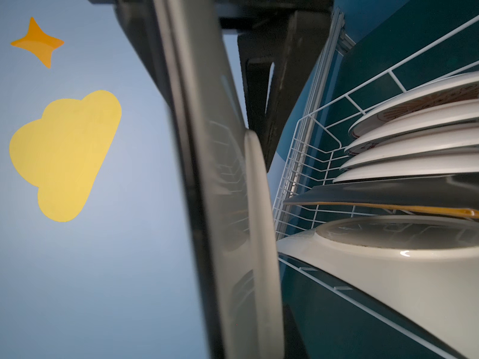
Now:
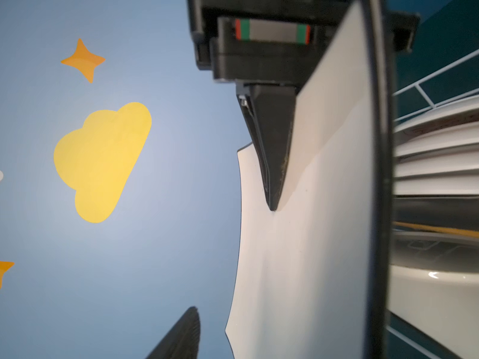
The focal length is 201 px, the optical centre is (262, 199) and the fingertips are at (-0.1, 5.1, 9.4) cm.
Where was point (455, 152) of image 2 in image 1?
[427, 133]
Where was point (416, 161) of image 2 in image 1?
[388, 145]
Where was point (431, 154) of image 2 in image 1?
[402, 137]
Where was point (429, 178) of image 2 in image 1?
[400, 160]
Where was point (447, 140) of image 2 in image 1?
[415, 123]
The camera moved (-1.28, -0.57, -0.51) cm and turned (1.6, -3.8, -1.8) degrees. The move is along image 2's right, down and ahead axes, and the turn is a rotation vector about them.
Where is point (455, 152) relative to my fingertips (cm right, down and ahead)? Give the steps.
In image 1: (427, 133)
Lens distortion: small, but non-square pixels can throw off triangulation
Estimated depth ≈ 17.1 cm
Right of the camera ≈ 16.5 cm
Down from the camera ≈ -3.8 cm
Offset = (right, down, depth) − fingertips = (16.5, -3.8, 17.1) − (-0.1, 5.1, 9.4) = (16.6, -8.9, 7.7) cm
Between the fingers? no
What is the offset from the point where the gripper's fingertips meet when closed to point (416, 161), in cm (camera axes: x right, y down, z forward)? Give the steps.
In image 1: (388, 145)
Lens distortion: small
Corrected for the turn = (388, 145) rotated by (-1.6, 3.8, 1.8) degrees = (408, 153)
Parallax in x = 408 − 416 = -8 px, too small to triangulate
Estimated depth ≈ 19.5 cm
Right of the camera ≈ 15.0 cm
Down from the camera ≈ -3.5 cm
Offset = (right, down, depth) − fingertips = (15.0, -3.5, 19.5) − (-0.1, 5.1, 9.4) = (15.1, -8.6, 10.1) cm
Between the fingers? no
